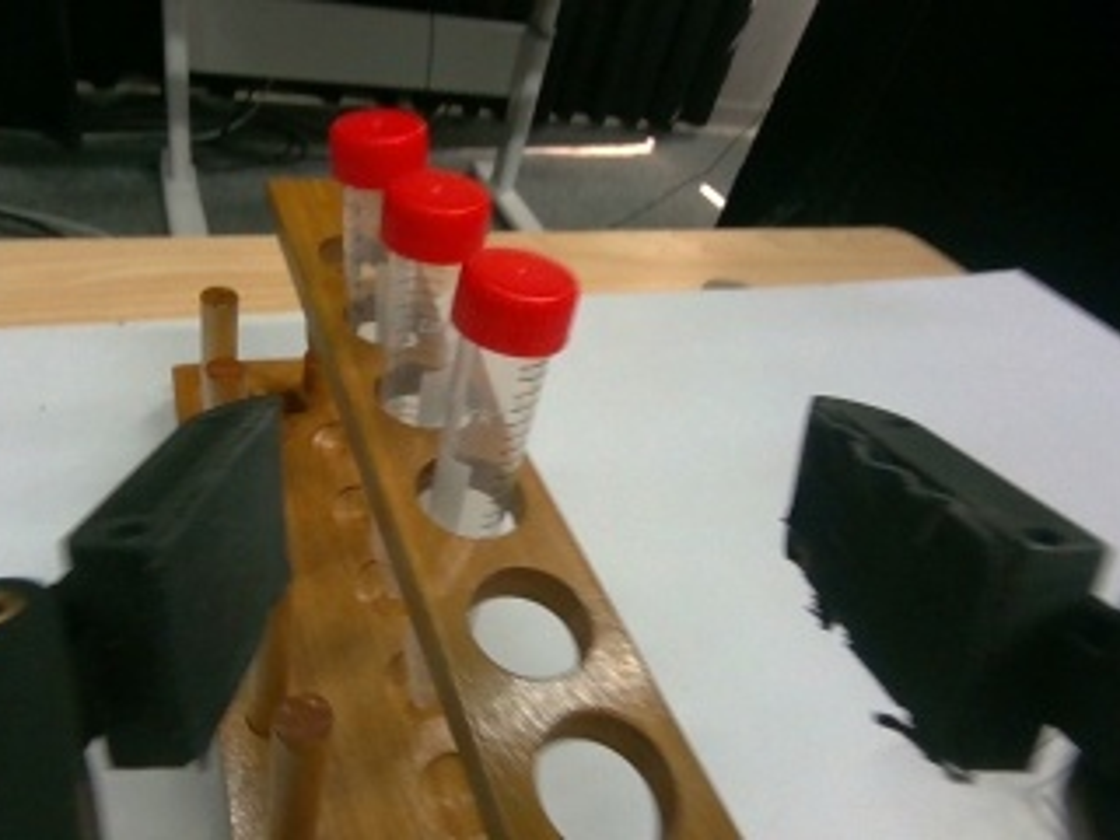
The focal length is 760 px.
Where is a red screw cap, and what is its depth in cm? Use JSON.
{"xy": [516, 292], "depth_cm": 12.2}
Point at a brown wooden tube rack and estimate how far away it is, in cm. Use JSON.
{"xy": [428, 778], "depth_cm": 17.9}
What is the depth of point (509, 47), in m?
1.649
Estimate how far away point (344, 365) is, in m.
0.175
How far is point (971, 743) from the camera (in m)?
0.072
